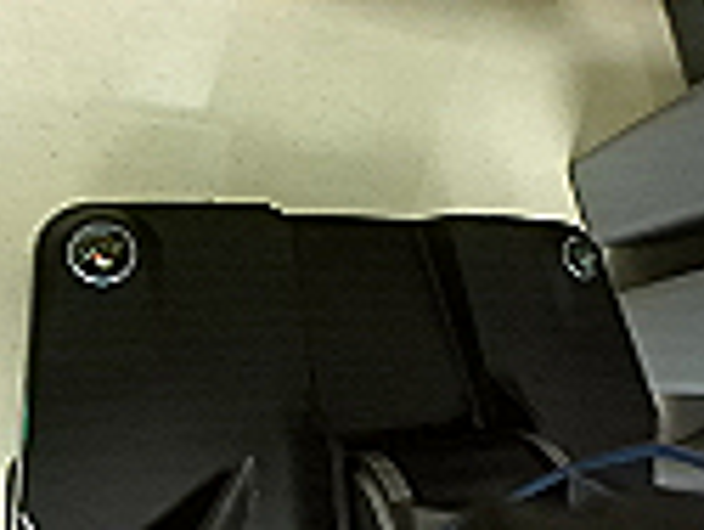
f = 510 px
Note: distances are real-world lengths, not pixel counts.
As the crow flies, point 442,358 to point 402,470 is 19.0cm.
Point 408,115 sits 100.0cm from the camera.
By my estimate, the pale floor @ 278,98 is 89.1cm from the camera.
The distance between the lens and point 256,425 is 42.1cm.
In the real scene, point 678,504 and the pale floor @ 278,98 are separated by 86.8cm, point to point.
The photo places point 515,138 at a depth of 110.1cm.
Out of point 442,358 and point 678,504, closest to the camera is point 678,504.
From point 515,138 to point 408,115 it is 25.8cm.
